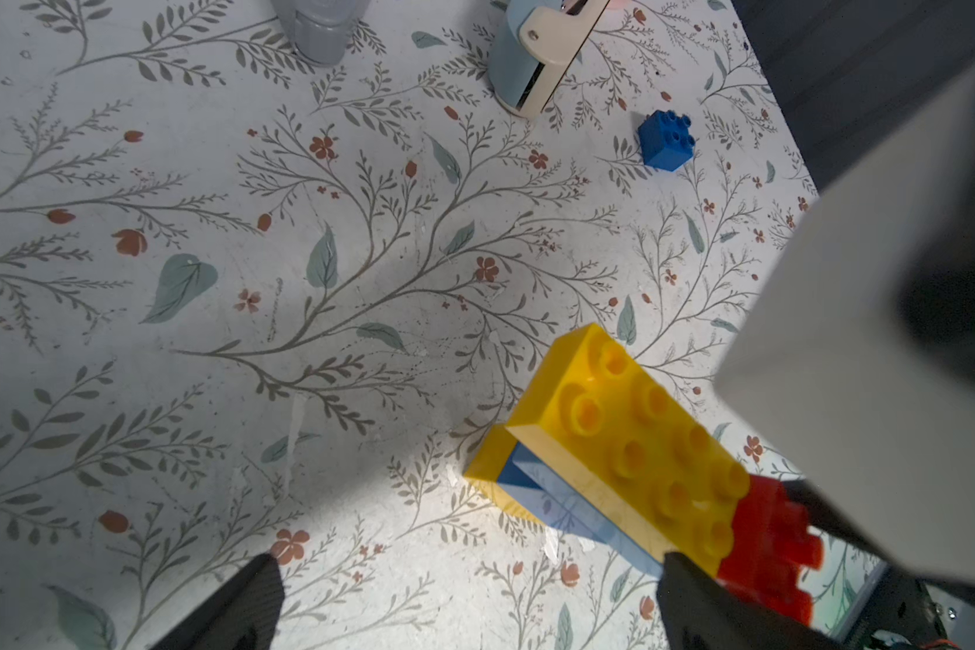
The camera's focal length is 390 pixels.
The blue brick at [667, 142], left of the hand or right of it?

For the blue brick at [667, 142], it's right.

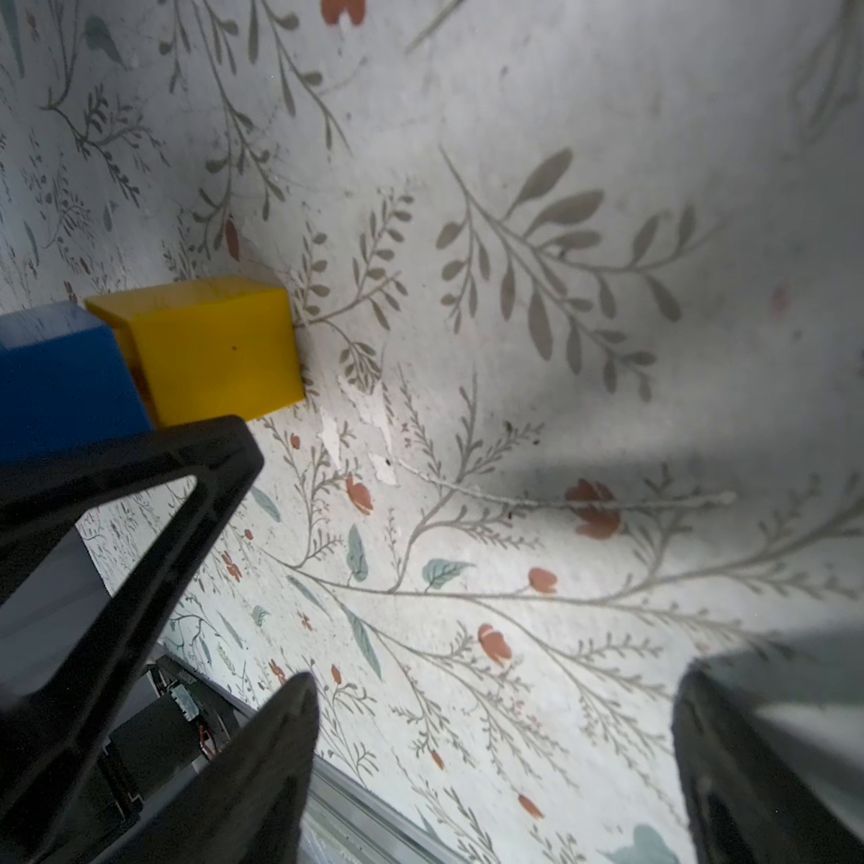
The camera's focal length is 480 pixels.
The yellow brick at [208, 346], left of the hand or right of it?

For the yellow brick at [208, 346], it's left.

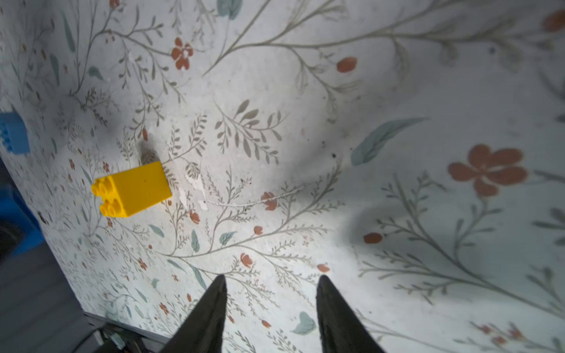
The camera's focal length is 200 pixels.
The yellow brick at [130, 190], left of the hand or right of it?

For the yellow brick at [130, 190], it's left.

